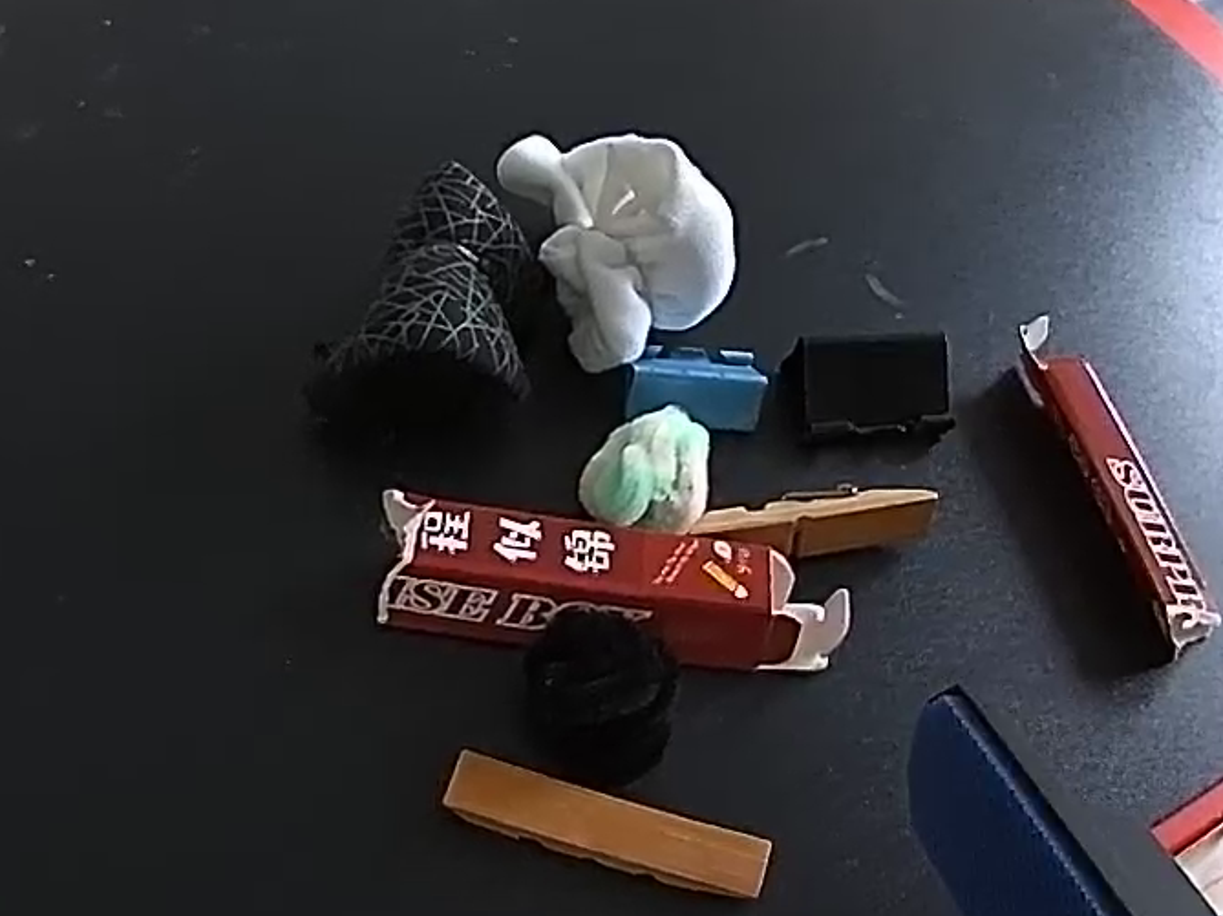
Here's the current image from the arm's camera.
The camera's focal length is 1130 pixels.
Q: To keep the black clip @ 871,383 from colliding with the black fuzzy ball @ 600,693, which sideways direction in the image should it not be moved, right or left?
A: left
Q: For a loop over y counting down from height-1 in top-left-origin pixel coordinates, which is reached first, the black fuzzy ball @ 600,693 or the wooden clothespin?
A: the black fuzzy ball
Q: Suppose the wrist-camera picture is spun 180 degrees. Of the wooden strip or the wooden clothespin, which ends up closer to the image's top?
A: the wooden strip
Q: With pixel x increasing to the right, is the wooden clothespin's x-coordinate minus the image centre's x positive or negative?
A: positive
